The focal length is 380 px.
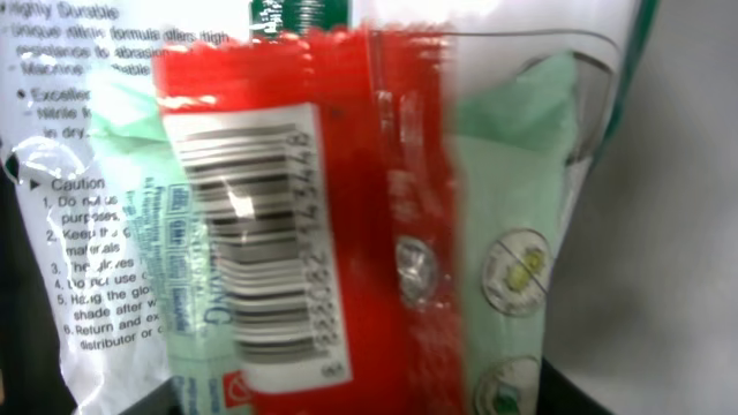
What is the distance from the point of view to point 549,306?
95 millimetres

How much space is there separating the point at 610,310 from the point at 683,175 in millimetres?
36

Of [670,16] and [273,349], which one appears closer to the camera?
[273,349]

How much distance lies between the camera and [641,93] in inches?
3.28

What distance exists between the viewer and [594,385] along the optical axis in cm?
9.8

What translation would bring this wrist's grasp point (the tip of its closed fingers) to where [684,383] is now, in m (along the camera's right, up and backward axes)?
(0.082, -0.012, 0.000)

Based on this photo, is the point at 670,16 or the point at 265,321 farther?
the point at 670,16

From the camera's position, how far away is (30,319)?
9.0 centimetres

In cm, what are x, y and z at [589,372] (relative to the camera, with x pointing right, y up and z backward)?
(5.8, -4.3, -9.7)

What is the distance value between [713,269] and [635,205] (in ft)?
0.082

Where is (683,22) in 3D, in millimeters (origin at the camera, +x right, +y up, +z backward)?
(67, 40, -80)

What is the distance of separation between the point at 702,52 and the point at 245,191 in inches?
3.91

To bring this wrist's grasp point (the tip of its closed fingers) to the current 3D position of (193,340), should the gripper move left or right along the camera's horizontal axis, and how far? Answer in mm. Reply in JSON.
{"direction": "left", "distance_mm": 26}

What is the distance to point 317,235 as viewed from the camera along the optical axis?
0.182ft

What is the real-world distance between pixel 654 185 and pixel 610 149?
0.54 inches

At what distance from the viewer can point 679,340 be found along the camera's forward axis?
0.307 ft

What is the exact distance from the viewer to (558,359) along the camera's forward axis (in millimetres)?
98

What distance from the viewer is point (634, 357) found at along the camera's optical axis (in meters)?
0.096

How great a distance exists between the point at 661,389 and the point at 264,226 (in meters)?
0.110

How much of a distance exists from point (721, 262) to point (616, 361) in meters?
0.034

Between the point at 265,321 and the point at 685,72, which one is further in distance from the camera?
the point at 685,72

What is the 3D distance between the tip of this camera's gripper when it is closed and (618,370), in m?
0.067

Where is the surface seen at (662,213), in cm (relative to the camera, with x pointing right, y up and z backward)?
(7.0, -0.1, -8.8)

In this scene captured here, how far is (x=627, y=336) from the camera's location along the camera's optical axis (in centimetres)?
9.5
